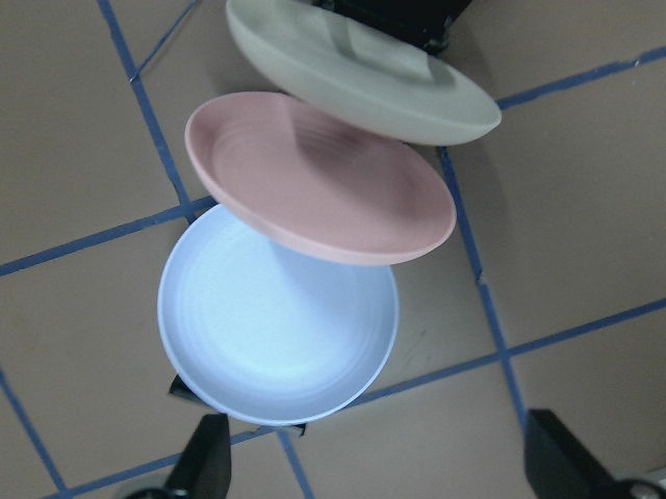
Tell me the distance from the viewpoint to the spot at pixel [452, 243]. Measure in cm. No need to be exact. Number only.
46
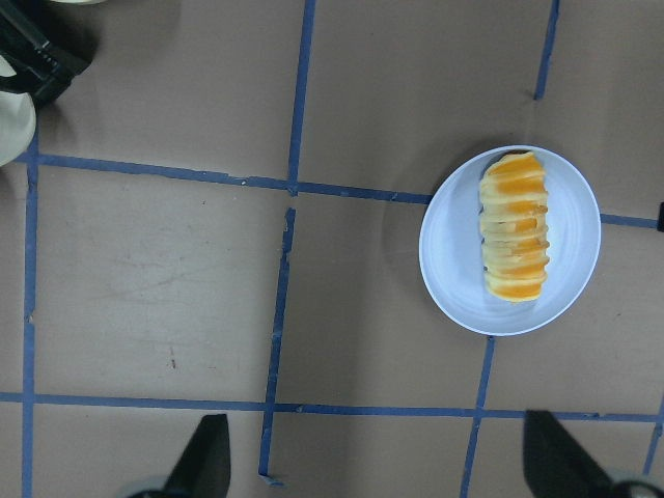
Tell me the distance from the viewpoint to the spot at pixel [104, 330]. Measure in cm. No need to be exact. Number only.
48
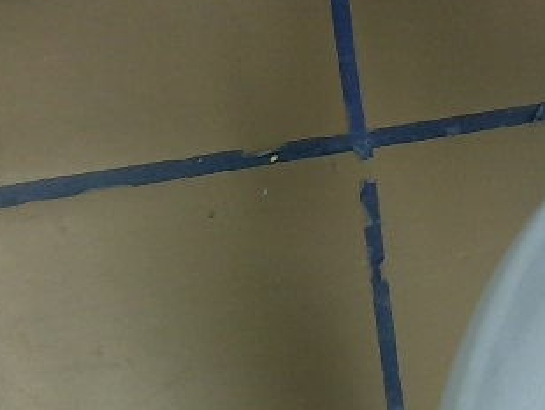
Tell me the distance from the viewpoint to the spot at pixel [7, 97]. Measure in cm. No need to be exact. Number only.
38
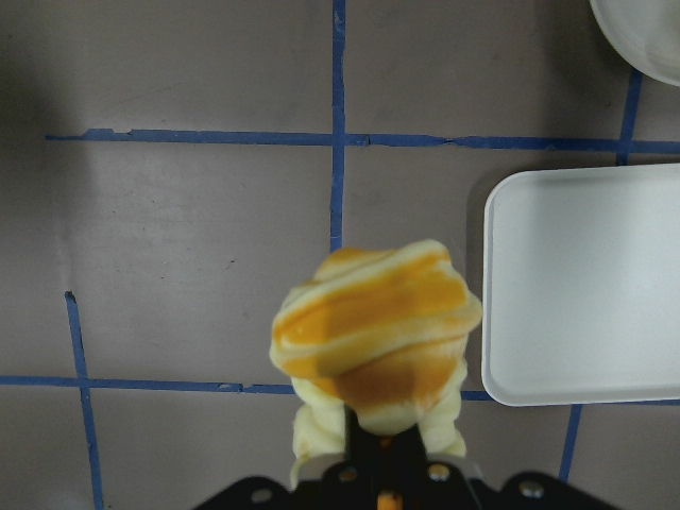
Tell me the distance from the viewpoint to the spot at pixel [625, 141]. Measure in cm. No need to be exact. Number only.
41
